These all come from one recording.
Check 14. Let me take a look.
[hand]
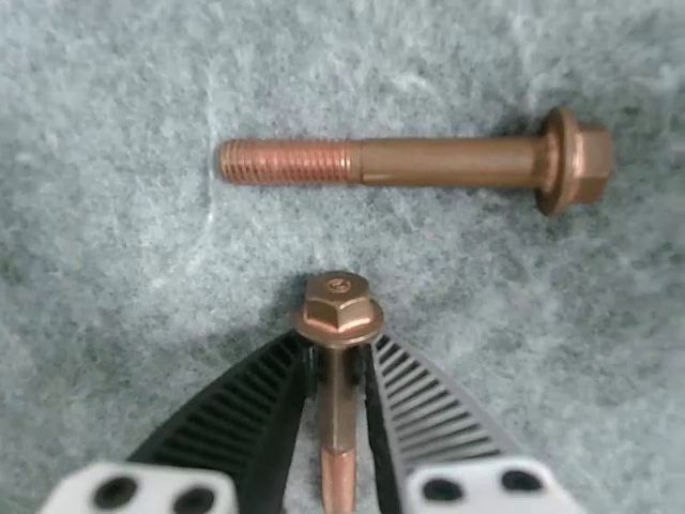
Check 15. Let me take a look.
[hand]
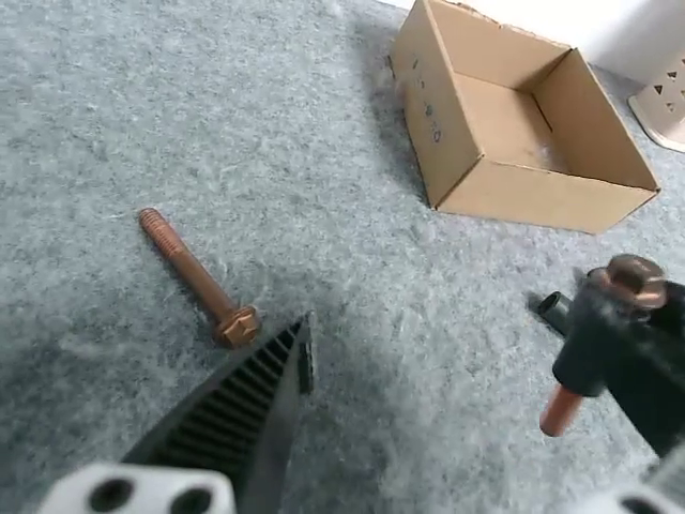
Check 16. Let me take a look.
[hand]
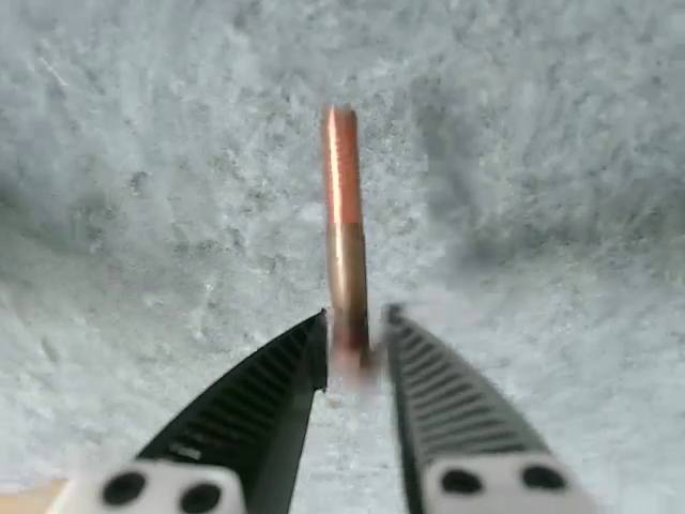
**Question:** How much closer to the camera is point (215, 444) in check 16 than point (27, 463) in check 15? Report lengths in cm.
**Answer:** 7.2 cm.

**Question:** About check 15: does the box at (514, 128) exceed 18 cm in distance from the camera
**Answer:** Yep.

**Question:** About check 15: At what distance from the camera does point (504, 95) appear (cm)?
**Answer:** 41.0 cm.

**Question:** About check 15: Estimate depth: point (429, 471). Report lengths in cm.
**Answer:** 20.8 cm.

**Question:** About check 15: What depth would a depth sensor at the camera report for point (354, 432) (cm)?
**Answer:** 20.5 cm.

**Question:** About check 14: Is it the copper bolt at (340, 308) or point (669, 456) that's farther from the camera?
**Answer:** Point (669, 456).

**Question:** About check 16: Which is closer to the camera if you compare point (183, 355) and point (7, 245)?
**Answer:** Point (7, 245).

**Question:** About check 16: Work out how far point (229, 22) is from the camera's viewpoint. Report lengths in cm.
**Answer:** 12.9 cm.

